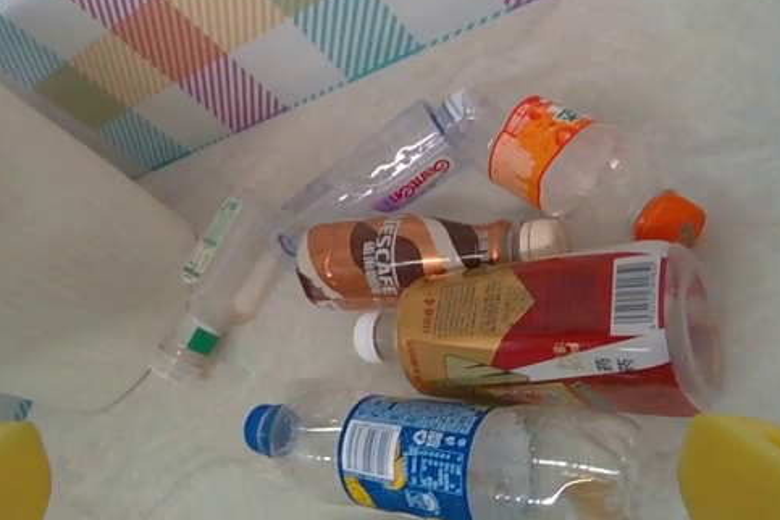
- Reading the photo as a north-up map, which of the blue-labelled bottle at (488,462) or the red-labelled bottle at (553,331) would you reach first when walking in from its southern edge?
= the blue-labelled bottle
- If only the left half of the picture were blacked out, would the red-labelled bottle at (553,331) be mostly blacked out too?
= no
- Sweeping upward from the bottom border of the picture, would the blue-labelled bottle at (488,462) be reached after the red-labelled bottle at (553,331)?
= no
